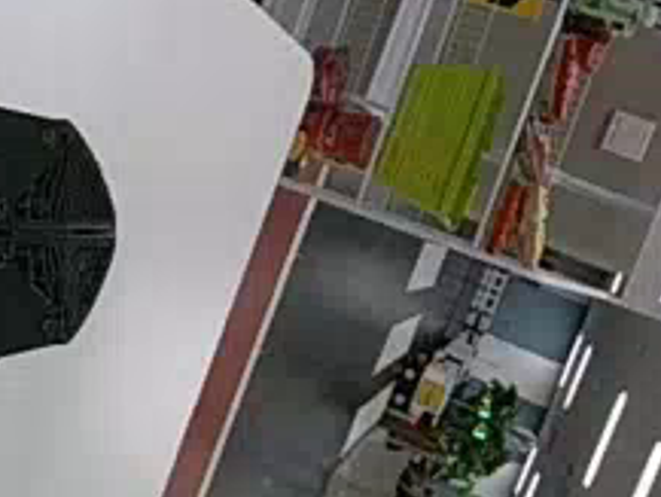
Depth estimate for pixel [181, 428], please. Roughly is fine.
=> Its depth is about 24 inches.
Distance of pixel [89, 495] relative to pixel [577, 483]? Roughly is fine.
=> About 343 inches apart.
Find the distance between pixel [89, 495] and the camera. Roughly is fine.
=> It's about 20 inches away.
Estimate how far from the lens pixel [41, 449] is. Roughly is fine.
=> The depth is 17 inches.
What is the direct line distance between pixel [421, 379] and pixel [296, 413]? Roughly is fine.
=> About 168 inches, straight-line.
